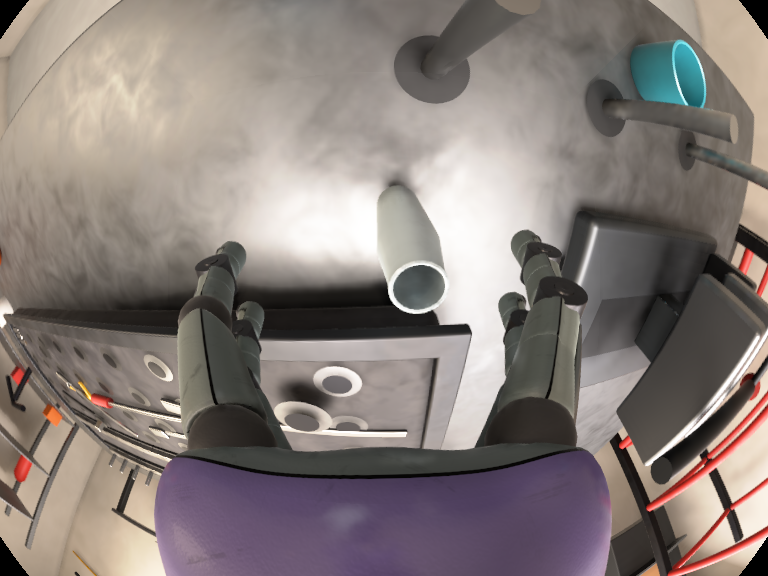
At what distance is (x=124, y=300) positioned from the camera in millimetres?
270

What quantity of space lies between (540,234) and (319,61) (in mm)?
253

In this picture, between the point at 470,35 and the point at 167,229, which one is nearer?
the point at 470,35

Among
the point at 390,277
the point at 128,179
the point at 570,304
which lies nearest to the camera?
the point at 570,304

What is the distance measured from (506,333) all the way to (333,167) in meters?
0.178

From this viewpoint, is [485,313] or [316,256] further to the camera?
[485,313]

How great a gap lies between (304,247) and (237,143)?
0.375ft

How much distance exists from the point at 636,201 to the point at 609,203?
0.051 metres

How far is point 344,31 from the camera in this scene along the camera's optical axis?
0.146 meters

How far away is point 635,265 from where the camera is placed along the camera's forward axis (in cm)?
22.0

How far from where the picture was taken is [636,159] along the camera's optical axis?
0.621 feet

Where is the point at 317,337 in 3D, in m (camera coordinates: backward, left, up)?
(-0.205, 0.051, -0.038)

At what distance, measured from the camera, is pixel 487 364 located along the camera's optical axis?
0.336 m

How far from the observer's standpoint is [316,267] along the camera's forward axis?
10.07 inches

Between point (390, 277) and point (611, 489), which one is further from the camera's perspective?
point (611, 489)

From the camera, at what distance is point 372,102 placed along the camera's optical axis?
18.0 centimetres

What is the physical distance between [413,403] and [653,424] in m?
0.313

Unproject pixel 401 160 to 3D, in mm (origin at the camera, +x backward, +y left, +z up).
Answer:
(-206, -14, 103)

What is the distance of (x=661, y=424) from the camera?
0.177 m

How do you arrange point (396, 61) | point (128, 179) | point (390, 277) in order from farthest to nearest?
point (128, 179) → point (396, 61) → point (390, 277)

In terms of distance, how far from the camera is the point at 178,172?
196 millimetres

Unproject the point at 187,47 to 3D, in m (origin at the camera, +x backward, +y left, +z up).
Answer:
(-0.132, 0.175, 0.214)

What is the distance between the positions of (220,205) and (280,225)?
64mm
